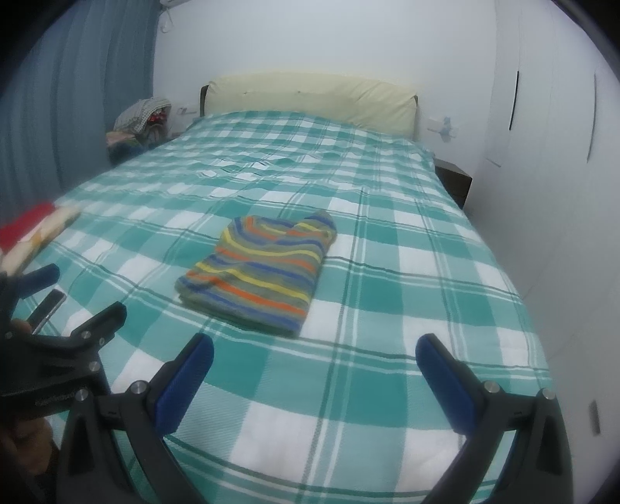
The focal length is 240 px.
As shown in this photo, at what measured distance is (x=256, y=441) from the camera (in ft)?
0.602

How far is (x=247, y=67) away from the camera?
4.535ft

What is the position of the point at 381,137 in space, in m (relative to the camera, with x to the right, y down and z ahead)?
(0.431, -0.817, 1.307)

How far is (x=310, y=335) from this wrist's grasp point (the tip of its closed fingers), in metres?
0.174

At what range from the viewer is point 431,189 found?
0.825 meters

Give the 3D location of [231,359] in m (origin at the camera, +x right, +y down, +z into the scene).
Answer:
(-0.095, 0.109, 0.256)

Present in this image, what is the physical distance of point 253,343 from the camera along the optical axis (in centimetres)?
27.7

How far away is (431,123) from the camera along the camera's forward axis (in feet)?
4.666

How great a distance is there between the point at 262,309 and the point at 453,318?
284mm

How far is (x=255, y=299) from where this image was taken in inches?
12.50

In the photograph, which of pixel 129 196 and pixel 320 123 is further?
pixel 320 123

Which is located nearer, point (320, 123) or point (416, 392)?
point (416, 392)

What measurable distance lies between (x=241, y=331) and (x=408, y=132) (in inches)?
65.51

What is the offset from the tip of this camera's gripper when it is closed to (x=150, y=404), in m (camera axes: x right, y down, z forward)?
(-0.052, 0.007, -0.076)

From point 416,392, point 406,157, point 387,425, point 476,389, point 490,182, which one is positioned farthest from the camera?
point 490,182

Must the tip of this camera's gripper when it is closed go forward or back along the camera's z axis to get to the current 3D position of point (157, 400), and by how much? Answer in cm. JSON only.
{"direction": "back", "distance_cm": 7.4}

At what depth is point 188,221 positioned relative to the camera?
48.9 cm

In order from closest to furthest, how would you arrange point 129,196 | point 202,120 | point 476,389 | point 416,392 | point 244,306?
1. point 476,389
2. point 416,392
3. point 244,306
4. point 129,196
5. point 202,120

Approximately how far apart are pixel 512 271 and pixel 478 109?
1285 mm

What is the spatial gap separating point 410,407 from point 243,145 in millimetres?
1383

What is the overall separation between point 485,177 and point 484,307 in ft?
5.372

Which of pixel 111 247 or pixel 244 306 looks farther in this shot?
pixel 111 247

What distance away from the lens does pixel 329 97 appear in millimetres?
1330

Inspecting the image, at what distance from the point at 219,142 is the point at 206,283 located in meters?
1.293

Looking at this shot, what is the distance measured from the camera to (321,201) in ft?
1.929

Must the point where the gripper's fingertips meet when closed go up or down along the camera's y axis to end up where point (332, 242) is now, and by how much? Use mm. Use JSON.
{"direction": "up", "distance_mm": 83}

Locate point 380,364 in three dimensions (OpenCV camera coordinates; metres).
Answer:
(0.082, 0.118, 0.266)
